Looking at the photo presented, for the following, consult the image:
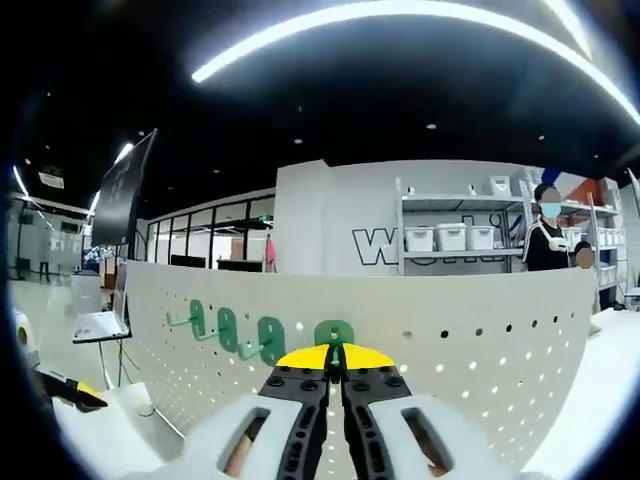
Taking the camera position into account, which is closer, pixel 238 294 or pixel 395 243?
pixel 238 294

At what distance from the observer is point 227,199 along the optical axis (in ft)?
12.93

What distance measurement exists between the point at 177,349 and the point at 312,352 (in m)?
0.24

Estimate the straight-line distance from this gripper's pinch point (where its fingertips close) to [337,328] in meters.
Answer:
0.008

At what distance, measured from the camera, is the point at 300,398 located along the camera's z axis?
0.06 metres

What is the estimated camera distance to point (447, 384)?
11.0cm

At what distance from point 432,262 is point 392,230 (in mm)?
643

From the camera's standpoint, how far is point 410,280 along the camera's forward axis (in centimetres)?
12.8

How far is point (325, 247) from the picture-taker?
2.78 meters

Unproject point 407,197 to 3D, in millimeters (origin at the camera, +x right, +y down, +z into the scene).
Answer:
(757, -482, 1990)

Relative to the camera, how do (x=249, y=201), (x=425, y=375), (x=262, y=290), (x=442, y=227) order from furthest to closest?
1. (x=249, y=201)
2. (x=442, y=227)
3. (x=262, y=290)
4. (x=425, y=375)

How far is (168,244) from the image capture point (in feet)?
14.30

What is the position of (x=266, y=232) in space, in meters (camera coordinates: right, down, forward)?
(-1.176, -0.236, 3.675)

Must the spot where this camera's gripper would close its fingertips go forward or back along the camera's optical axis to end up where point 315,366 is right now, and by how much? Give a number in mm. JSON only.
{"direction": "back", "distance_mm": 42}

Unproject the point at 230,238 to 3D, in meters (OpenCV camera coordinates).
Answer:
(-2.042, -0.143, 3.914)

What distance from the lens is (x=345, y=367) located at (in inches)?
3.35

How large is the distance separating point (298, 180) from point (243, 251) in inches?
71.54

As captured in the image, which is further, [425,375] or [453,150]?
[453,150]

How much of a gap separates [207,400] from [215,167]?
11.523ft

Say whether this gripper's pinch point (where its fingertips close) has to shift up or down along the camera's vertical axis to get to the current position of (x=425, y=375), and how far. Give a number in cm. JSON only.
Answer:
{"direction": "down", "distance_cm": 3.5}

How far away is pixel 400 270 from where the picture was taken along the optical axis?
1.98m

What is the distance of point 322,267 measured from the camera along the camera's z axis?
2.72 meters

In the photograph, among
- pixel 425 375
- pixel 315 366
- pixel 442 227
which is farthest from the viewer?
pixel 442 227

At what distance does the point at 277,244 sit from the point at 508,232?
121.90 inches

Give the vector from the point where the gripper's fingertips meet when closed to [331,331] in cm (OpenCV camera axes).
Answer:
(-1.2, -0.1, 0.0)

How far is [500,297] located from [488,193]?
2.52 m

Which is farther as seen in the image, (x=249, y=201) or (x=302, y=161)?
(x=249, y=201)
